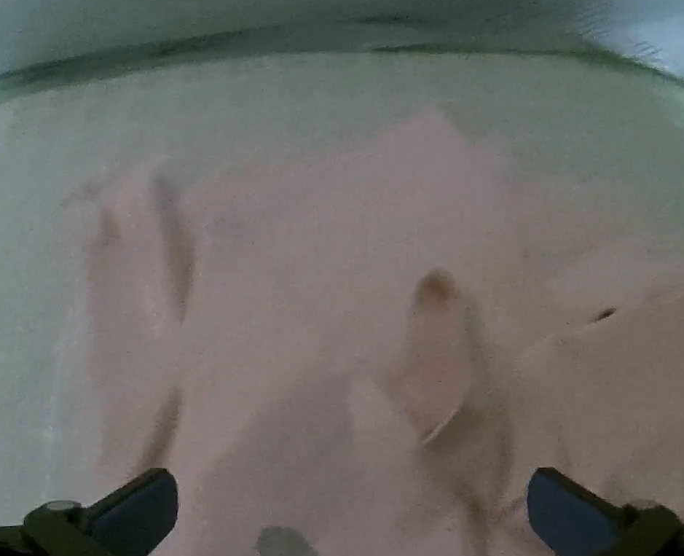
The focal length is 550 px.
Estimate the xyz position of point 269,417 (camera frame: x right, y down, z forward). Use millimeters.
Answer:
(-31, 58, 217)

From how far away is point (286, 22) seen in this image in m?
0.402

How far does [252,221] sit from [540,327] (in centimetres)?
16.1

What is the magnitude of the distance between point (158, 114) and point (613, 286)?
1.056ft

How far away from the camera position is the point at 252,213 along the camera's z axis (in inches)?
11.62

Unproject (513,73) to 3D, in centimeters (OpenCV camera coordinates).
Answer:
(13.7, -17.0, 40.4)

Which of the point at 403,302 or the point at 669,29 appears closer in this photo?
the point at 403,302

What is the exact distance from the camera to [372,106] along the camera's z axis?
36.7 centimetres

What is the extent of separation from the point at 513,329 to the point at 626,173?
17.2 centimetres

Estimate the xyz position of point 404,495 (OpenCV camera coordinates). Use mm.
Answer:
(24, 84, 197)

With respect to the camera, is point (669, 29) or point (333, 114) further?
point (669, 29)

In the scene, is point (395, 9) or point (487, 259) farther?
point (395, 9)

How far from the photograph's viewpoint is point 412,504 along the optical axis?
19.4cm

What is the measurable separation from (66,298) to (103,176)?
0.325 feet

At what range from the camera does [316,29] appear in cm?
41.0

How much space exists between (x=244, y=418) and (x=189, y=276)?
86 millimetres

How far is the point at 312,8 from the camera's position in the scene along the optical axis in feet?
1.288

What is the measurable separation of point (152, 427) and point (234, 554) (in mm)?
66

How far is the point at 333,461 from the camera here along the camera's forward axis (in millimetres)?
205

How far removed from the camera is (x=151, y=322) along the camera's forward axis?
9.84 inches

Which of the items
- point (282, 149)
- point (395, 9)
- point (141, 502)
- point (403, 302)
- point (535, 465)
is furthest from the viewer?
point (395, 9)

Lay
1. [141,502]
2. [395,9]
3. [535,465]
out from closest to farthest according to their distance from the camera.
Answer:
[141,502] < [535,465] < [395,9]

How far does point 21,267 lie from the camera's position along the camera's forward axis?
0.279 metres
